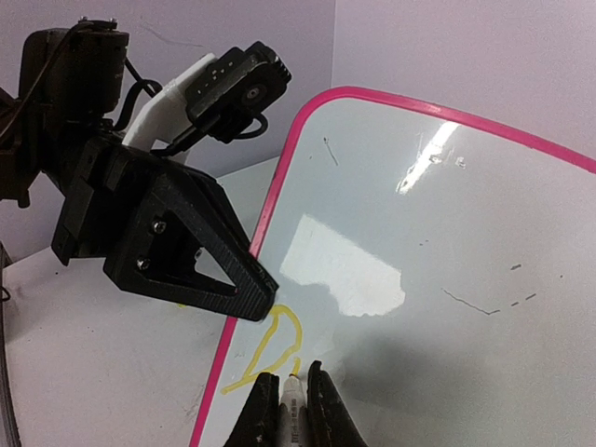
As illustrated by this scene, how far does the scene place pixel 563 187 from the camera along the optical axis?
0.097m

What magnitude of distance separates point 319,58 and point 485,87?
38.6 centimetres

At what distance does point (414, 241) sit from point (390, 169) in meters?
0.031

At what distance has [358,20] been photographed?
0.586 m

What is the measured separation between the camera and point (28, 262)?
16.10 inches

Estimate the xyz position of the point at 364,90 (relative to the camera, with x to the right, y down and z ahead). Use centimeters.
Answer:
(3.3, -6.1, 13.5)

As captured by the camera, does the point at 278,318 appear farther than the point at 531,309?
Yes

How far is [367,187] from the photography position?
0.132 metres

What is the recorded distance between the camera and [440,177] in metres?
0.120

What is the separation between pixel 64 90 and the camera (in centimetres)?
15.1

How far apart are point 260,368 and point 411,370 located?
72 millimetres

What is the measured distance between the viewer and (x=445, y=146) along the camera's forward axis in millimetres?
119

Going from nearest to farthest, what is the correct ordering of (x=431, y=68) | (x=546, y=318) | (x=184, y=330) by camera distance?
(x=546, y=318), (x=184, y=330), (x=431, y=68)

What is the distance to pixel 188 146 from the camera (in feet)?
0.575

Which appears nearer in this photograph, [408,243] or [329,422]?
[329,422]

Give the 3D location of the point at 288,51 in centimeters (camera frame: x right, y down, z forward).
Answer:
(-0.7, -36.8, 61.7)

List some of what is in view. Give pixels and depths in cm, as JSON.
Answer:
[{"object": "marker", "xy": [294, 391], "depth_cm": 8.6}, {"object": "whiteboard", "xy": [438, 233], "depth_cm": 11.9}]

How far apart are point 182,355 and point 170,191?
0.778 ft
